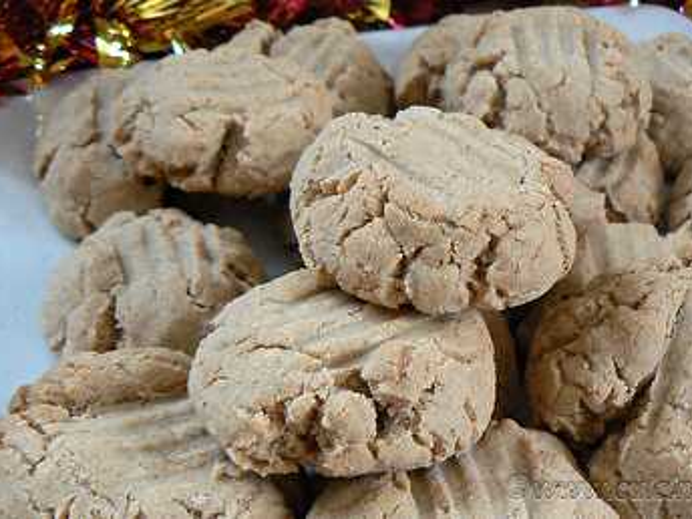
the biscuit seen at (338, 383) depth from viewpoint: 28.7 centimeters
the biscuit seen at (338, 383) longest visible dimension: 5.0 centimeters
